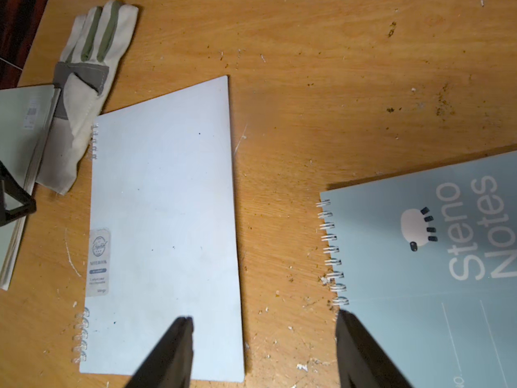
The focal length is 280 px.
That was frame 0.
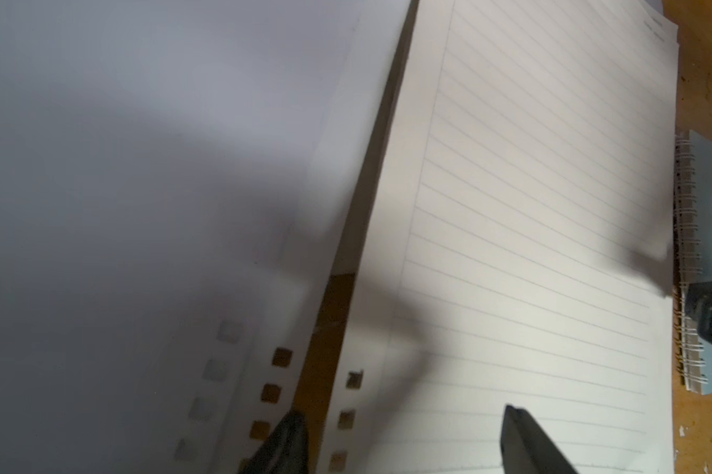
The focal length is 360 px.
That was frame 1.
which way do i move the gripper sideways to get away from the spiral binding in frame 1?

left

